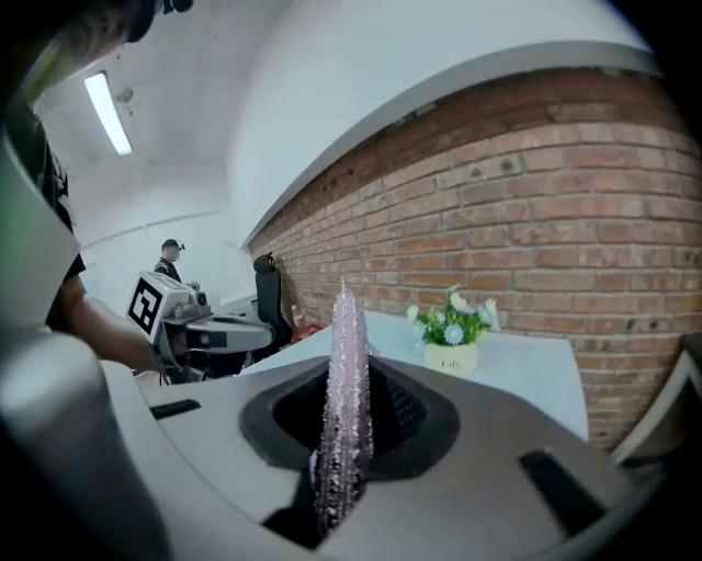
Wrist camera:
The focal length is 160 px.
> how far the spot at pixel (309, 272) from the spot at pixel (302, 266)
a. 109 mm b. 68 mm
a. 109 mm
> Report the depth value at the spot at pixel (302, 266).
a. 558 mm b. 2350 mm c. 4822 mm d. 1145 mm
d. 1145 mm
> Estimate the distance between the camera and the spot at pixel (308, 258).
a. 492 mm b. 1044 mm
b. 1044 mm
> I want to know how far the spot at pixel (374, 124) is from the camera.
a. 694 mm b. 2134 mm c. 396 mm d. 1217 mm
c. 396 mm
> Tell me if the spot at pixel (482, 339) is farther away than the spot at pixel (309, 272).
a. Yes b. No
b. No
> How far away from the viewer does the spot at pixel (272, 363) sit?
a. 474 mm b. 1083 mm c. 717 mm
a. 474 mm
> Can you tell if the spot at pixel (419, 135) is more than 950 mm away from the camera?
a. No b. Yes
a. No
